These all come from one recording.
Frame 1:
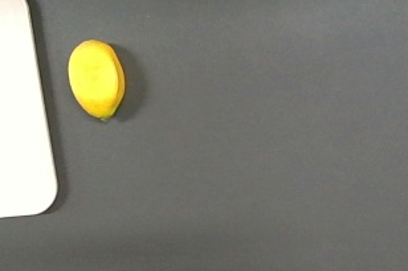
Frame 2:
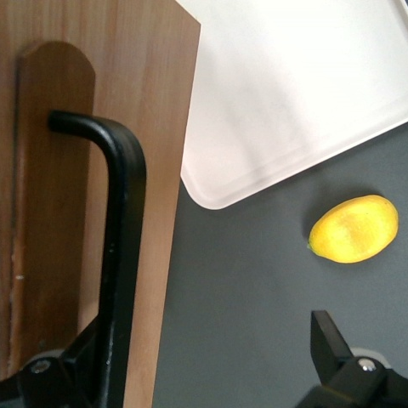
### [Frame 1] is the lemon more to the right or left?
Left

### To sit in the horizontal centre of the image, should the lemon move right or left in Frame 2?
Left

